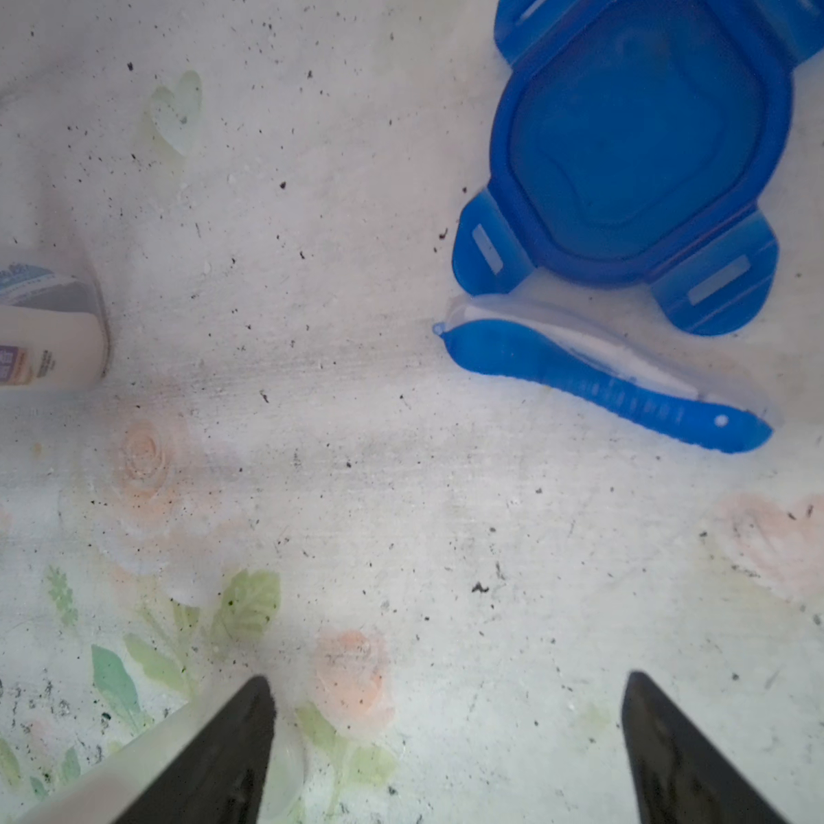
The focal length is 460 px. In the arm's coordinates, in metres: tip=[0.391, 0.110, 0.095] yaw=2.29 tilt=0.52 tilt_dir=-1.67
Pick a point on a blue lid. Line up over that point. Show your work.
Blue lid: at (643, 118)
Where the gripper would land: (532, 553)
Error right in the picture ≈ 0.034 m
Error up in the picture ≈ 0.138 m
Picture right, in the arm's axes = (cos(yaw), sin(yaw)) = (cos(2.29), sin(2.29)) = (-0.659, 0.752)
Picture up, in the arm's axes = (-sin(yaw), cos(yaw)) = (-0.752, -0.659)
Move = error right × picture right + error up × picture up = 0.034 × (-0.659, 0.752) + 0.138 × (-0.752, -0.659) = (-0.126, -0.065) m
Target = tip + move = (0.391, 0.110) + (-0.126, -0.065) = (0.265, 0.045) m
Distance to move = √((-0.126)² + (-0.065)²) = 0.142 m
Lined up already (within 0.02 m)? 0.142 ≥ 0.02, so no
